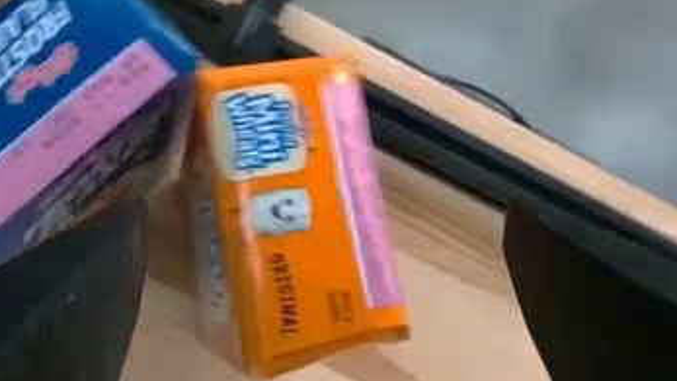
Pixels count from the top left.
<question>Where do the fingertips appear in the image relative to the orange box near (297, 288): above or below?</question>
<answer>In the image, the fingertips are above the orange box near (297, 288).</answer>
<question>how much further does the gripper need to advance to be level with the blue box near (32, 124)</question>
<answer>The blue box near (32, 124) is 3.7 cm ahead.</answer>
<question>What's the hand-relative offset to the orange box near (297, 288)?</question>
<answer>The move is 0.6 cm to the left, 2.9 cm down and 2.5 cm forward.</answer>
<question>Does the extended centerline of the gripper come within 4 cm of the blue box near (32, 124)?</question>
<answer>no</answer>
